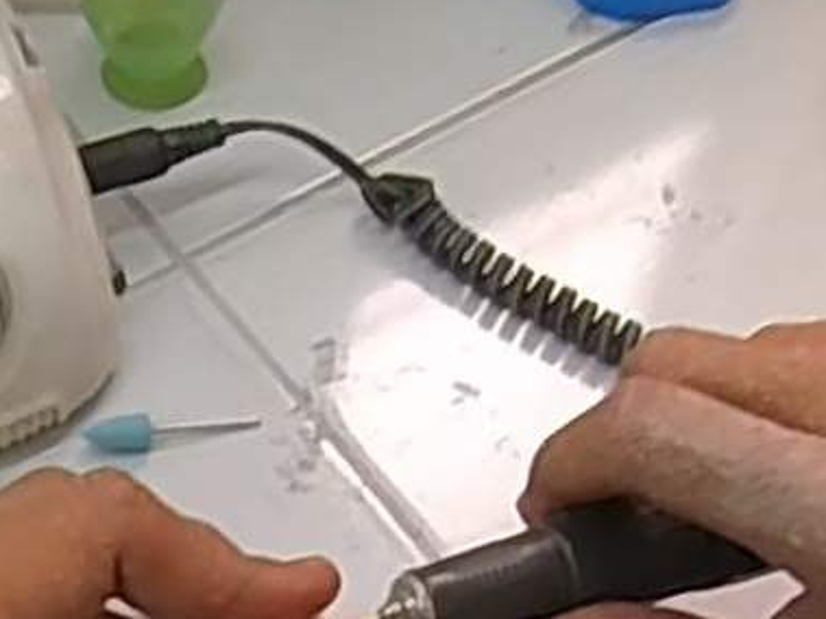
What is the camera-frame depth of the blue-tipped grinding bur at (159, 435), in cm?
42.0
